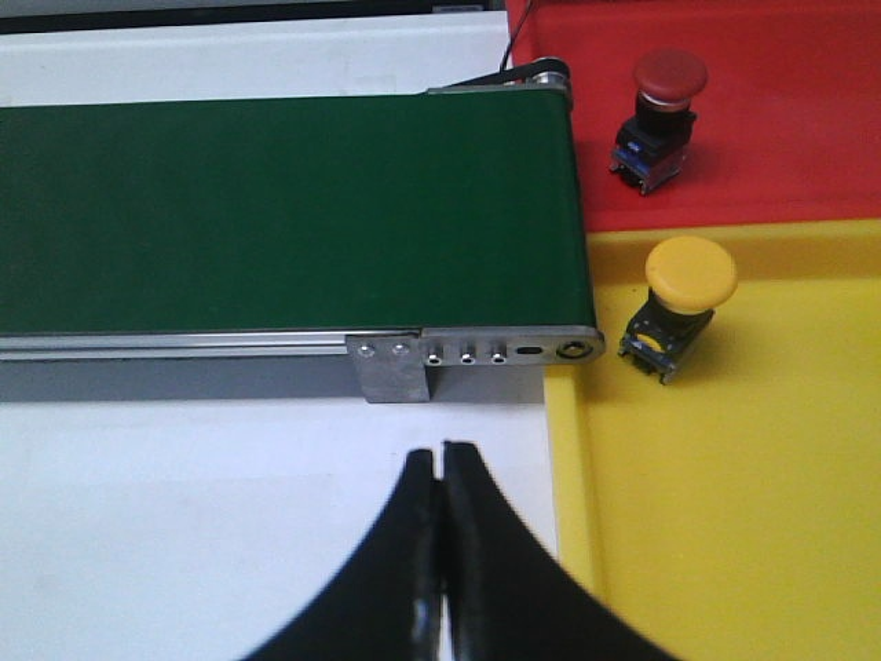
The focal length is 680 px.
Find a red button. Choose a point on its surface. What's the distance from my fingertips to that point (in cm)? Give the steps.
Where the fingertips would meet: pixel (453, 500), depth ≈ 11.7 cm
Red button: pixel (668, 75), depth ≈ 36.0 cm
Ahead = object depth - fingertip depth = 36.0 - 11.7 = 24.3 cm
Right of the fingertips ≈ 11.9 cm
Down from the fingertips ≈ -15.8 cm
Straight-line distance = sqrt(ahead^2 + right^2 + down^2) = sqrt(24.3^2 + 11.9^2 + (-15.8)^2) = 31.3 cm
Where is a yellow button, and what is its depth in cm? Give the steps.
Position in the image: (690, 269)
Edge pixels: (646, 274), (735, 274)
Apparent size = 735 - 646 = 89 px
True size ≈ 3.7 cm
Depth = focal length * true size / apparent size = 680 * 3.7 / 89 = 28.3 cm
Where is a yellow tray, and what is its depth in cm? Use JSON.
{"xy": [717, 496], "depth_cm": 31.9}
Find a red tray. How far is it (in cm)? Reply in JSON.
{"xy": [788, 130], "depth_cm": 44.0}
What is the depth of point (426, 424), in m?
0.35
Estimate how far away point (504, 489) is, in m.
0.33
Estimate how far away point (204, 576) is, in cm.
31.6
